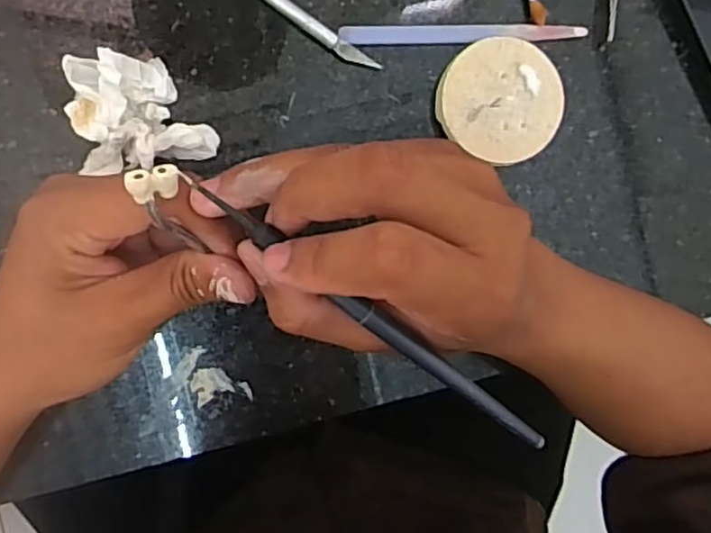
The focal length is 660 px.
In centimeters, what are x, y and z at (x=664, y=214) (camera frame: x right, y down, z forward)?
(17.9, -3.0, 39.9)

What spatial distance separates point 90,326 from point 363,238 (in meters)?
0.11

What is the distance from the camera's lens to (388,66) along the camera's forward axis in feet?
1.21

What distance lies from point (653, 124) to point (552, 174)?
6.7 centimetres

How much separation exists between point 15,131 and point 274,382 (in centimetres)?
19.0

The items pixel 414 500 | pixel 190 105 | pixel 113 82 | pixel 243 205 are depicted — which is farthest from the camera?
pixel 414 500

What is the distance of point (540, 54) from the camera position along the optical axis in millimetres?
370

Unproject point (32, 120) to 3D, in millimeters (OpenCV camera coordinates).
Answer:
(-168, -76, 335)

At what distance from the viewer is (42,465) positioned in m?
0.34

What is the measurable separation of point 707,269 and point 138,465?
1.134 feet

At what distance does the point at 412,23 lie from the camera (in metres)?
0.37

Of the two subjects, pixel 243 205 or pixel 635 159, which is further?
pixel 635 159

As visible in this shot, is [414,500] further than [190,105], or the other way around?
[414,500]

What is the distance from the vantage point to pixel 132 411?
0.35m

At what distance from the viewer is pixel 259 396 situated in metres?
0.36

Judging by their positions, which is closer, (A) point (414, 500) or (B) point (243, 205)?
(B) point (243, 205)

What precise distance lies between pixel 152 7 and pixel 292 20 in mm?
75

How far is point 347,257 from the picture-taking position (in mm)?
185

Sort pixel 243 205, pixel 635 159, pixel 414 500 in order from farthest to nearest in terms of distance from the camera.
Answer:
1. pixel 414 500
2. pixel 635 159
3. pixel 243 205

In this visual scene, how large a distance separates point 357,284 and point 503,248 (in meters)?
0.05

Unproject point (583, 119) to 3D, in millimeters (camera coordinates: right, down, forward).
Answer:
(130, -84, 389)

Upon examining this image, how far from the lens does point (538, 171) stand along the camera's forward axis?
0.39 m

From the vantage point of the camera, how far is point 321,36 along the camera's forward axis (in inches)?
13.97
